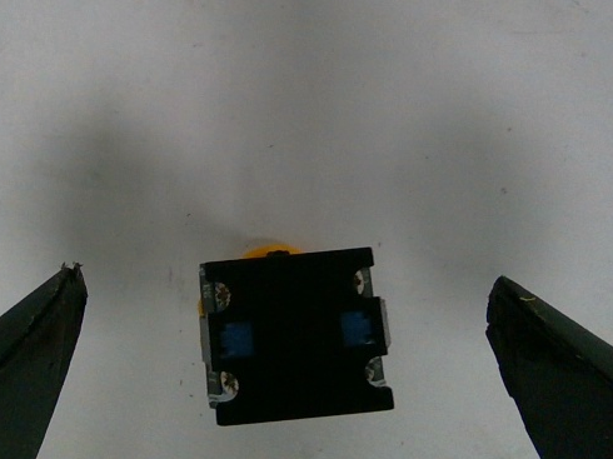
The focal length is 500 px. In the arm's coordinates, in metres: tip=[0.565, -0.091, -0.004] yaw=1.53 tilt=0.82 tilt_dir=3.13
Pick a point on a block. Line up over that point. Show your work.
Block: pixel (295, 335)
Spot straight below the gripper: (278, 272)
Error right in the picture ≈ 0.003 m
Error up in the picture ≈ -0.012 m
Picture right, in the arm's axes = (cos(yaw), sin(yaw)) = (cos(1.53), sin(1.53)) = (0.041, 0.999)
Picture up, in the arm's axes = (-sin(yaw), cos(yaw)) = (-0.999, 0.041)
Move = error right × picture right + error up × picture up = 0.003 × (0.041, 0.999) + (-0.012) × (-0.999, 0.041) = (0.012, 0.003) m
New position = tip + move = (0.565, -0.091) + (0.012, 0.003) = (0.577, -0.088) m
Distance to move = √(0.012² + 0.003²) = 0.012 m
Lined up to begin with (within 0.02 m)? 0.012 < 0.02, so yes
